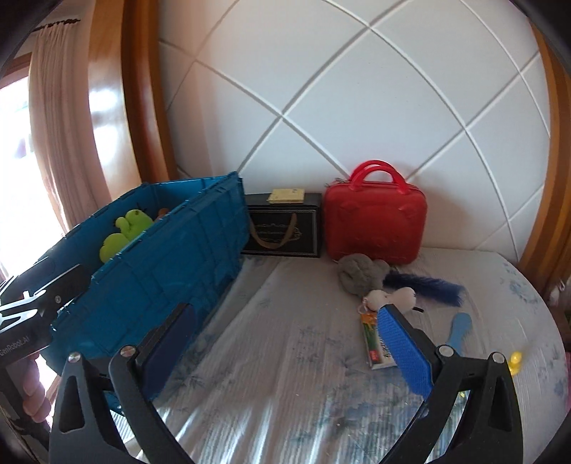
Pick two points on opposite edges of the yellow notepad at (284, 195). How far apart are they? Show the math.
Actual size ≈ 10.8 cm
Endpoints: (269, 196), (304, 195)
Size in the image = √((304 - 269)² + (196 - 195)²) = 35 px
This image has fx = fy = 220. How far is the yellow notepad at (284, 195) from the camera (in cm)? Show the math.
Depth = focal length × actual size / size in the image = 220 × 10.8 / 35 = 67.9 cm
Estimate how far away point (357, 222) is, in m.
0.56
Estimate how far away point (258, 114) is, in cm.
62.5
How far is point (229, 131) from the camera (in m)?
0.68
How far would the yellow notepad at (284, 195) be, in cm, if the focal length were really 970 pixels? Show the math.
Depth = focal length × actual size / size in the image = 970 × 10.8 / 35 = 299.3 cm
